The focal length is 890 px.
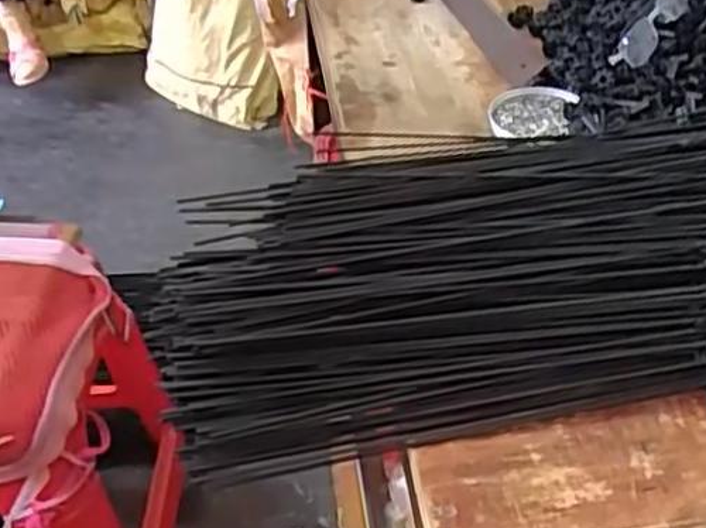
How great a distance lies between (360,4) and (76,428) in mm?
530

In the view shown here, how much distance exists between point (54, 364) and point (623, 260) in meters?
0.608

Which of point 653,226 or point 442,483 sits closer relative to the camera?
point 442,483

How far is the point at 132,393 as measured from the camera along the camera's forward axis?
131.5 centimetres

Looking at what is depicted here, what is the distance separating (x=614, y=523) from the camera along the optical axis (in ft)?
1.502

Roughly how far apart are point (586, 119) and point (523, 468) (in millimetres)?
340

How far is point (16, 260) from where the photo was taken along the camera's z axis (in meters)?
1.024

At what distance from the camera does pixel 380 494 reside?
1138 millimetres

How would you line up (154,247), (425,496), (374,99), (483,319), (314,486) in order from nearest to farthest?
(425,496), (483,319), (374,99), (314,486), (154,247)

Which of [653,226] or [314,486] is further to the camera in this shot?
[314,486]

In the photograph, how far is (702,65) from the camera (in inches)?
30.09

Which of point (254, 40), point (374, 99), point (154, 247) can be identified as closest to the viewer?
point (374, 99)

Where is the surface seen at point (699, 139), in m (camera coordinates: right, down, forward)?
(0.238, -0.085, 0.591)

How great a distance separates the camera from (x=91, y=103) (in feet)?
7.005

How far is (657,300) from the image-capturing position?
517 mm

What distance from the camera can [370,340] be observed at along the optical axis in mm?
519

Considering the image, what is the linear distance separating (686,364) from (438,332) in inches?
5.66

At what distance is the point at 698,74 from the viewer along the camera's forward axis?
755mm

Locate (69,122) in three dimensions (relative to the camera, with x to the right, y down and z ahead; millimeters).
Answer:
(-636, -323, 2057)

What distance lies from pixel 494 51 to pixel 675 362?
42.3 cm

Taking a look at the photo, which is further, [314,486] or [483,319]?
[314,486]

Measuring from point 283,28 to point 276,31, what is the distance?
30 millimetres

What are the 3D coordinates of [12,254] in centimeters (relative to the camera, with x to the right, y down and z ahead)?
(-37.7, -1.2, 102.9)
